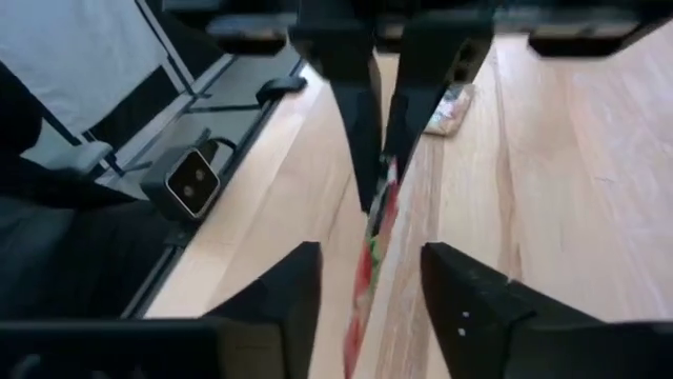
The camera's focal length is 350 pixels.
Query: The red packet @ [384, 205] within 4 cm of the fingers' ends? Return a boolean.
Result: true
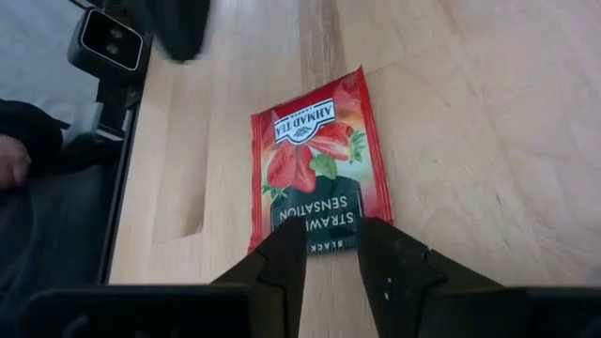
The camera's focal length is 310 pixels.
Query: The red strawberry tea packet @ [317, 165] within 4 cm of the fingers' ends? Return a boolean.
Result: true
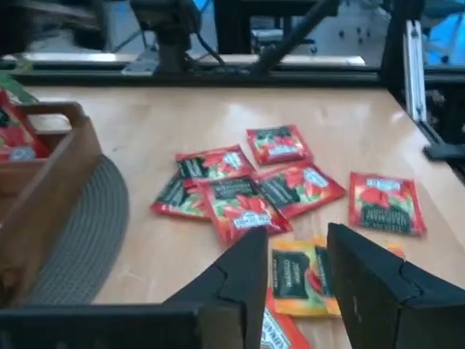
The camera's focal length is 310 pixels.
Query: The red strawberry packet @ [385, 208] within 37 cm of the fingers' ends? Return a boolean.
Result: true
